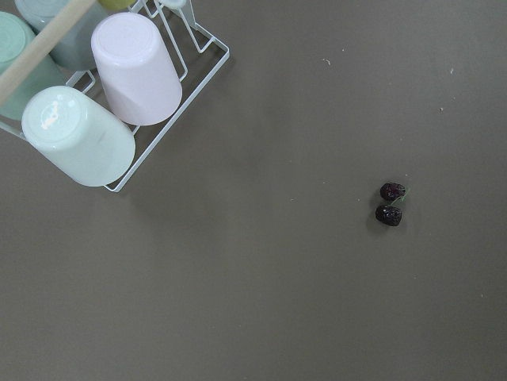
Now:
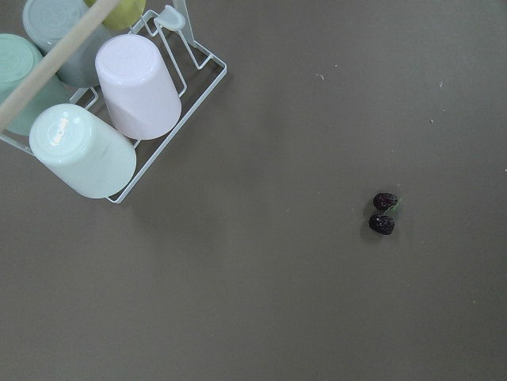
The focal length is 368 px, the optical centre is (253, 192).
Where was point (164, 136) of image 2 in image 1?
[164, 123]
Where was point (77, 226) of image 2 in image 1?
[74, 215]
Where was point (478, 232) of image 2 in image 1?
[488, 225]
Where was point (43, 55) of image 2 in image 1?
[35, 34]
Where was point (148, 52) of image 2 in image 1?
[147, 32]
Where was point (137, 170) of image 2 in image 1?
[136, 157]
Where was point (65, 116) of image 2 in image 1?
[59, 99]
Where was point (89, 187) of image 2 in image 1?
[85, 175]
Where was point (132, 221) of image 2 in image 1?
[131, 211]
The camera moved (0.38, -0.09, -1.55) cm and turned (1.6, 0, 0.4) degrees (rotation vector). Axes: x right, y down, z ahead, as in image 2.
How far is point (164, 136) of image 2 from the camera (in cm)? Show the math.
In image 1: (164, 123)
Lens distortion: small
Corrected for the turn = (164, 123) rotated by (-1.6, 0, -0.4) degrees = (164, 134)
Parallax in y = 134 - 136 = -2 px, too small to triangulate
Depth by eye ≈ 47.6 cm
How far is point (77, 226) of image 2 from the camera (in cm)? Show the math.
In image 1: (74, 215)
Lens distortion: small
Corrected for the turn = (74, 215) rotated by (-1.6, 0, -0.4) degrees = (74, 227)
Parallax in x = 74 - 77 = -3 px, too small to triangulate
Depth by eye ≈ 45.5 cm
